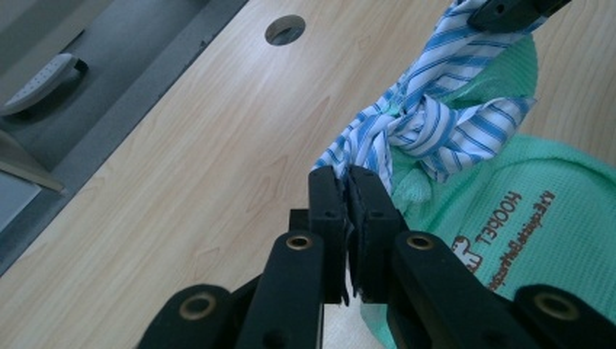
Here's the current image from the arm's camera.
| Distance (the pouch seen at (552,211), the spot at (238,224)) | 23 centimetres. |
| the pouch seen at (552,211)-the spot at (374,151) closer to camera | The spot at (374,151). |
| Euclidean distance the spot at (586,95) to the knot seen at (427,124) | 21 centimetres. |
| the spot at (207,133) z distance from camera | 32 centimetres. |
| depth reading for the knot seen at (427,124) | 12 centimetres. |
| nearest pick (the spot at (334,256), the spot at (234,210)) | The spot at (334,256). |
